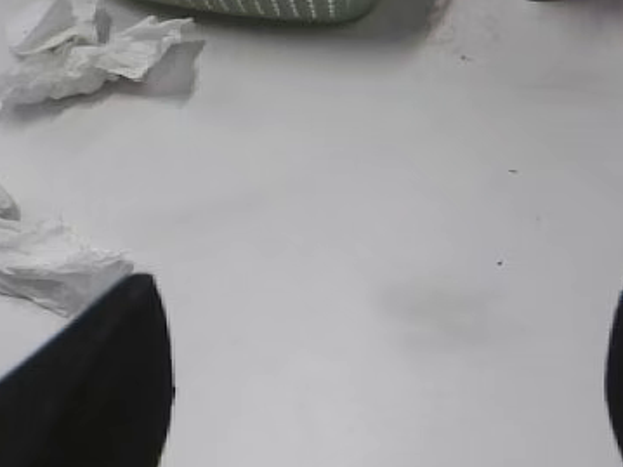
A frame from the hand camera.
Depth estimate for the spot at pixel (236, 447), please. (Unit: m) Round it. Format: JSON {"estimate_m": 0.34}
Tell me the distance from the viewpoint to the spot at pixel (104, 256). (Unit: m) Round it. Format: JSON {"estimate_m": 0.40}
Is the spot at pixel (16, 372) nearer to the point the photo was taken from than the spot at pixel (342, 408)? Format: JSON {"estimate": true}
How far is the spot at pixel (485, 39) from where the picture was taken? (Unit: m) Round it. Format: JSON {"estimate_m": 0.45}
